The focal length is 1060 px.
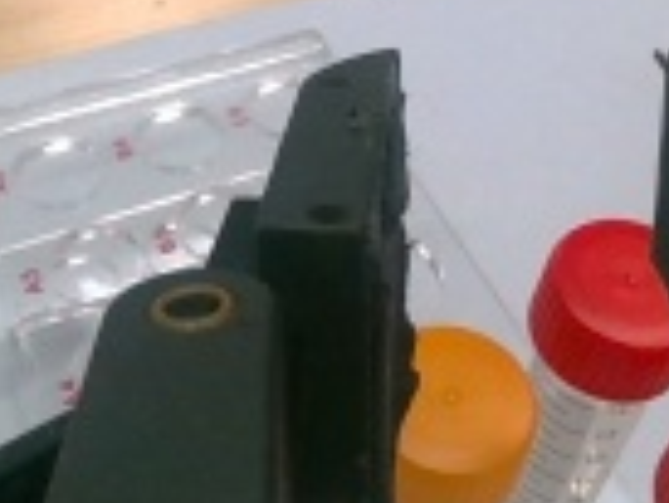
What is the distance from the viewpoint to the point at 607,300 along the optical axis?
125 mm

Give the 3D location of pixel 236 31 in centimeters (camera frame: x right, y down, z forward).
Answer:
(-3.1, -7.1, 34.1)

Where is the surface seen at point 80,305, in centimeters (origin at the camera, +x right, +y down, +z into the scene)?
(-4.4, 0.9, 19.1)

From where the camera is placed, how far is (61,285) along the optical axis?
193 millimetres

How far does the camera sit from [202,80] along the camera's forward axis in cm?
22.5

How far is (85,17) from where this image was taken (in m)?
0.37

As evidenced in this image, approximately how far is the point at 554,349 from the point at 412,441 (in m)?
0.03

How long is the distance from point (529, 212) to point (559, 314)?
0.584 feet

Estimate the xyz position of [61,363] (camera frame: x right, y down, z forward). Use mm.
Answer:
(-45, 18, 185)

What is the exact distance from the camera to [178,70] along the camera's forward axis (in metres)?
0.23

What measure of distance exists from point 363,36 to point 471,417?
9.89 inches

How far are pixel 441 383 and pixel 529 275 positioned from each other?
18.0 cm

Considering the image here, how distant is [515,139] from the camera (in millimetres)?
319

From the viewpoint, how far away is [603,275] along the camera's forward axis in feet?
0.42

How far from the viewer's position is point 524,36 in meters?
0.35

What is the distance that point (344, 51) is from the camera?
0.34 meters
